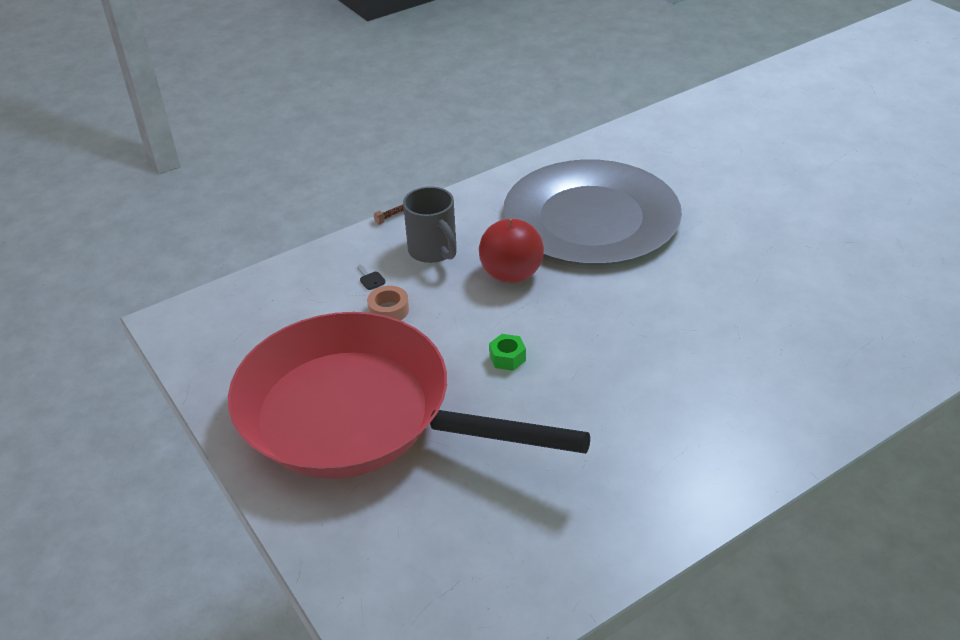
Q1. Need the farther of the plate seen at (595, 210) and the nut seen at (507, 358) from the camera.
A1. the plate

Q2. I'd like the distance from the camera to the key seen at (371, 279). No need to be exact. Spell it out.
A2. four feet

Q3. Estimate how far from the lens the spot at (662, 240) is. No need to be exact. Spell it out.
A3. four feet

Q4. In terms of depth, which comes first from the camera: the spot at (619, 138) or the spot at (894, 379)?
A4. the spot at (894, 379)

